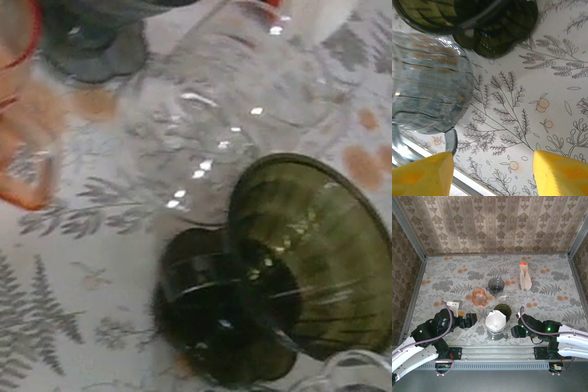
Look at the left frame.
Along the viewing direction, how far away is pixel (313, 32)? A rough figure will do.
50cm
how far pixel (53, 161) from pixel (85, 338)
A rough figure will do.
10cm
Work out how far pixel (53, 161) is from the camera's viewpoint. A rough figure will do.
33cm
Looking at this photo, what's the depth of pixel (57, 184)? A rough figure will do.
32cm
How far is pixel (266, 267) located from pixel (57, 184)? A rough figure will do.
12cm
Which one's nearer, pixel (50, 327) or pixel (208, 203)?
Pixel (50, 327)
